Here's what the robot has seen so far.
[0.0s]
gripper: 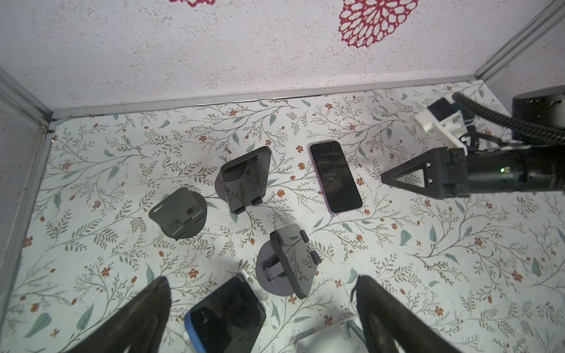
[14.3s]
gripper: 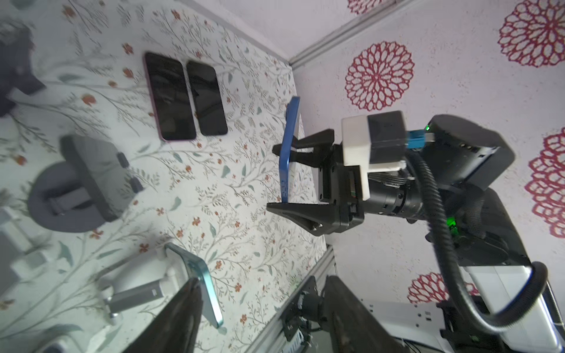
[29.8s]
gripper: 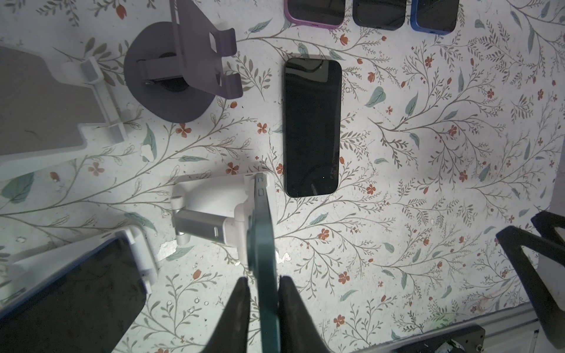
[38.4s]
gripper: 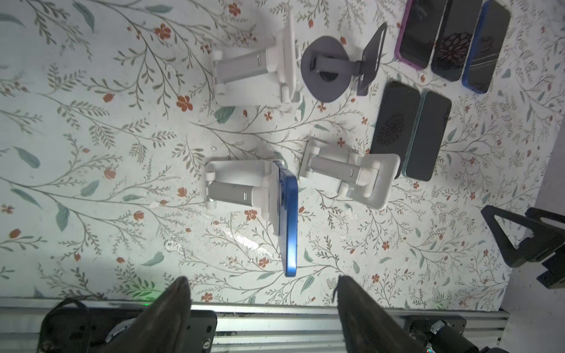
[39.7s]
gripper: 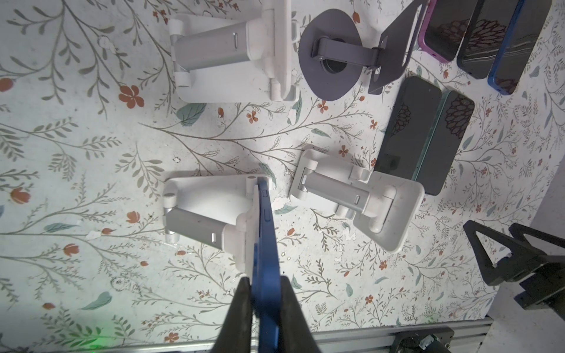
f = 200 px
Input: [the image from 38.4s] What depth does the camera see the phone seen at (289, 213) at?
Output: approximately 5.2in
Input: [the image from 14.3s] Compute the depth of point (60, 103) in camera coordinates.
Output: approximately 9.8in
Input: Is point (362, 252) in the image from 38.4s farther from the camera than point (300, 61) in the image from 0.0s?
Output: no
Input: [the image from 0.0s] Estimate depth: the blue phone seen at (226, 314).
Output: approximately 8.6in
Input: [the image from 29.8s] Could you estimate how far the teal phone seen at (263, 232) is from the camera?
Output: approximately 2.9in
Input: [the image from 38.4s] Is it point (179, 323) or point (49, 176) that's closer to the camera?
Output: point (179, 323)
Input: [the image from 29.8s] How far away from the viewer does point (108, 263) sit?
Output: approximately 6.5in
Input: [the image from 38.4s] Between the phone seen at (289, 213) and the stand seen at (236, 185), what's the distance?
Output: approximately 4.1in
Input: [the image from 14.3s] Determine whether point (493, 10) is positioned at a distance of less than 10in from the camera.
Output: no
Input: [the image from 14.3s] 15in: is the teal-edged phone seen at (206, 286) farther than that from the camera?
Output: no
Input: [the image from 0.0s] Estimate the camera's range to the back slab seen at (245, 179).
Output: approximately 11.1in
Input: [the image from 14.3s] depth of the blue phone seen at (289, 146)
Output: approximately 7.7in
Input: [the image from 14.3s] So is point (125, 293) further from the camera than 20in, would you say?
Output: no
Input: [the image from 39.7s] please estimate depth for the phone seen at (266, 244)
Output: approximately 3.5in
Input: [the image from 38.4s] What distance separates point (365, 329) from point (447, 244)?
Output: approximately 20.7in
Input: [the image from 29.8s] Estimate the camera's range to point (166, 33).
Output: approximately 7.4in
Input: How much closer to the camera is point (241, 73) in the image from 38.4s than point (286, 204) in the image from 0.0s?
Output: 6.7in
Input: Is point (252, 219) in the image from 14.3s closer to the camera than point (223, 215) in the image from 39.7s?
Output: no
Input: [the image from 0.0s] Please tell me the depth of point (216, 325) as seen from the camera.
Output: approximately 7.8in
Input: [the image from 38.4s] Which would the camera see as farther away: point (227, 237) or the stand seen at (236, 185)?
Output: point (227, 237)
